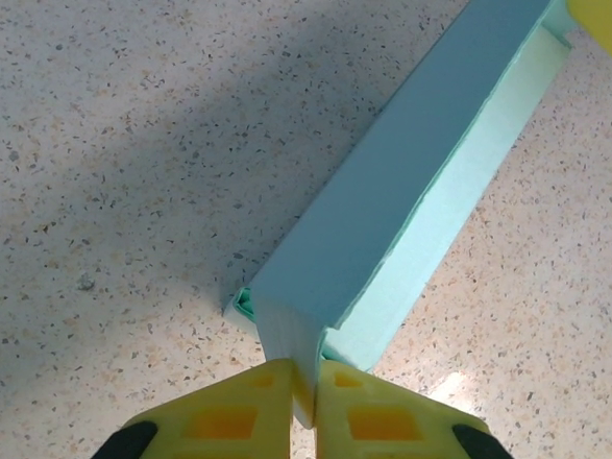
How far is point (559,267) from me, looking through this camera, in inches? 10.1 in
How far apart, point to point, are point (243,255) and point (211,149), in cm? 5.9 cm
